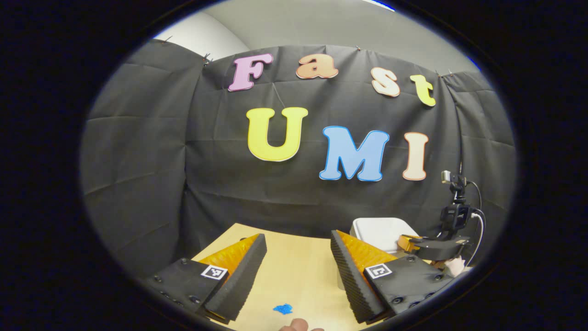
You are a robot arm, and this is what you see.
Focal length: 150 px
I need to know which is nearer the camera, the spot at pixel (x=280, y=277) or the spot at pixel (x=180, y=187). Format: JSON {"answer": "spot at pixel (x=280, y=277)"}
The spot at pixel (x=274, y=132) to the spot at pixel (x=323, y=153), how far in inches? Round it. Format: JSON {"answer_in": 11}
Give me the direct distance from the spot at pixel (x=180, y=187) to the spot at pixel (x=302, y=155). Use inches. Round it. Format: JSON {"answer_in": 36}
